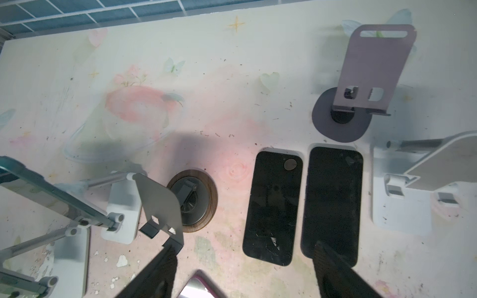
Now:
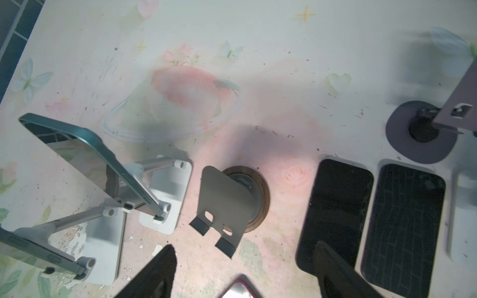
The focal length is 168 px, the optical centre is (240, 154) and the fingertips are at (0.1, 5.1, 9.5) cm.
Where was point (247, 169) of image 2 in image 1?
[194, 172]
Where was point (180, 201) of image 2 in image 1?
[136, 211]
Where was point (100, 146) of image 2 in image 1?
[20, 170]
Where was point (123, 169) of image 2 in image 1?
[53, 187]
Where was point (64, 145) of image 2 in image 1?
out of view
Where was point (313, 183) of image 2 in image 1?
[252, 175]
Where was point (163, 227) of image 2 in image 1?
[122, 238]
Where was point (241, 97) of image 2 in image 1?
[186, 107]
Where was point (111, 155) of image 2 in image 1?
[36, 176]
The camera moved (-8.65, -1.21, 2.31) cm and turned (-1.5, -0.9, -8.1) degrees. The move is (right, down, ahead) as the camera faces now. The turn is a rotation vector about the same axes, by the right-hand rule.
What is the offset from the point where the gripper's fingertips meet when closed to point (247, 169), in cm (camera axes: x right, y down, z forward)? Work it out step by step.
Match in image 1: (194, 172)
Lens distortion: small
Corrected for the turn = (194, 172) rotated by (1.5, 0.9, 8.1) degrees = (195, 161)
Shift in x = 195 - 247 = -52 px
Pixels from centre = 195 - 240 = -45 px
Depth = (focal length * move right - pixels from centre * move ahead) / shift = (168 * (-8.65) - (-45) * 2.31) / (-52) = (-1453.2 - (-103.95)) / (-52) = -1349.25 / (-52) = 25.9 cm
Right of the camera = (x - centre x) * depth / focal length = (247 - 240) * 25.9 / 168 = 1.1 cm
Down from the camera = (y - centre y) * depth / focal length = (169 - 154) * 25.9 / 168 = 2.3 cm
Offset = (right, down, depth) - fingertips = (1.1, 2.3, 25.9) - (0.1, 5.1, 9.5) = (1.0, -2.8, 16.4) cm
Would the fingertips close on that exact spot? no
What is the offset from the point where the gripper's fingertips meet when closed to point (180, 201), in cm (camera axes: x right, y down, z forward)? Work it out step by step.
Match in image 1: (136, 211)
Lens distortion: small
Corrected for the turn = (136, 211) rotated by (1.5, 0.9, 8.1) degrees = (134, 191)
Shift in x = 134 - 180 = -46 px
Pixels from centre = 134 - 240 = -106 px
Depth = (focal length * move right - pixels from centre * move ahead) / shift = (168 * (-8.65) - (-106) * 2.31) / (-46) = (-1453.2 - (-244.86)) / (-46) = -1208.34 / (-46) = 26.3 cm
Right of the camera: about -9.4 cm
Down from the camera: about 6.9 cm
Offset = (right, down, depth) - fingertips = (-9.4, 6.9, 26.3) - (0.1, 5.1, 9.5) = (-9.5, 1.8, 16.8) cm
Would the fingertips close on that exact spot? no
